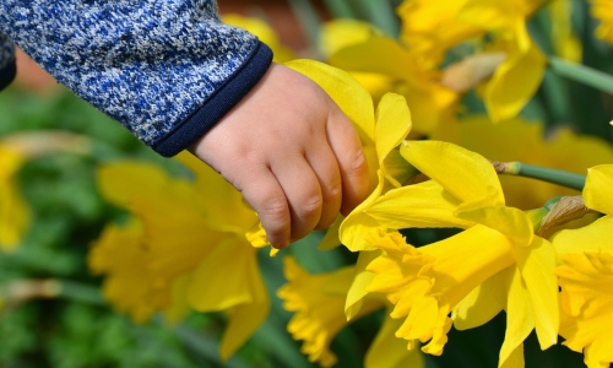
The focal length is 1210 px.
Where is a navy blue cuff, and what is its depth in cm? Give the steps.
Location: (217, 103)
Edges: (162, 155), (271, 52)
Apparent span = sqrt((271 - 162)^2 + (155 - 52)^2) = 150 px
True span: about 7.3 cm
Depth = focal length * true span / apparent span = 1210 * 7.3 / 150 = 58.9 cm
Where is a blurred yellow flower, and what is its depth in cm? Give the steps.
Location: (193, 242)
Edges: (134, 163), (256, 328)
Apparent span = sqrt((256 - 134)^2 + (328 - 163)^2) = 205 px
True span: about 12.8 cm
Depth = focal length * true span / apparent span = 1210 * 12.8 / 205 = 75.6 cm
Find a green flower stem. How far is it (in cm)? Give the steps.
Location: (542, 174)
Edges: (494, 164), (584, 183)
Apparent span = sqrt((584 - 494)^2 + (183 - 164)^2) = 92 px
True span: about 4.6 cm
Depth = focal length * true span / apparent span = 1210 * 4.6 / 92 = 60.5 cm
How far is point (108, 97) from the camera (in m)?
0.589
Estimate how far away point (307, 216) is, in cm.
59.7
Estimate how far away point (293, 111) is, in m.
0.592
